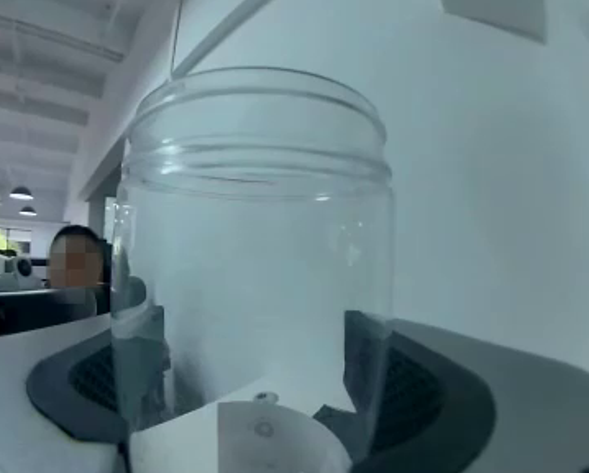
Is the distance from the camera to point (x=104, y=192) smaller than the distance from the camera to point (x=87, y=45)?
No
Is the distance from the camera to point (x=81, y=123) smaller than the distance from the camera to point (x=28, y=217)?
Yes
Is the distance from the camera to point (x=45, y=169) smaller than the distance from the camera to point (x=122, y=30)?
No
